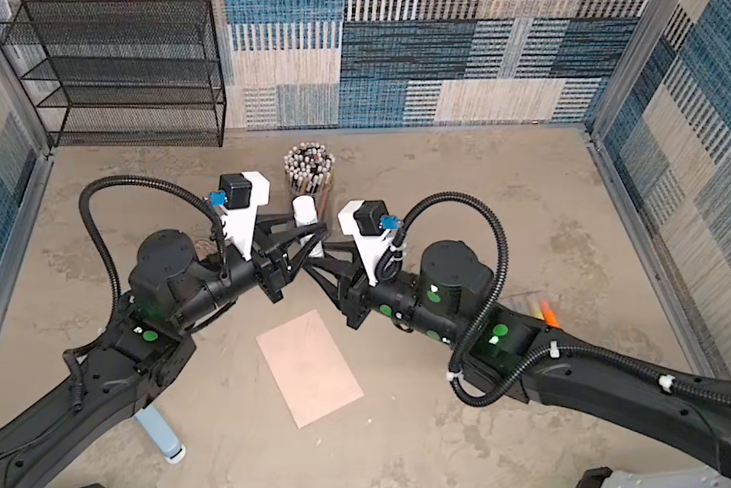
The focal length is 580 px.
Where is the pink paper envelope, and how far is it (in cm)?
(305, 360), 91.3 cm
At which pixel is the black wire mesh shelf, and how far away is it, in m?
(103, 60), 1.114 m
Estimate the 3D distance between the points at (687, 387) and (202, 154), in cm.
91.5
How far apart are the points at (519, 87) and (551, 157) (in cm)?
15.7
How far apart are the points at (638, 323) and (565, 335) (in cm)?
48.6
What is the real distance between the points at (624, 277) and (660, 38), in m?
0.438
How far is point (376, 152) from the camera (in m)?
1.195
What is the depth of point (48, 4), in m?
1.020
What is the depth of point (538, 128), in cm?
125.1
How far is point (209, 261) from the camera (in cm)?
64.8
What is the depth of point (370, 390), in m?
0.879
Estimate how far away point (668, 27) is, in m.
1.029
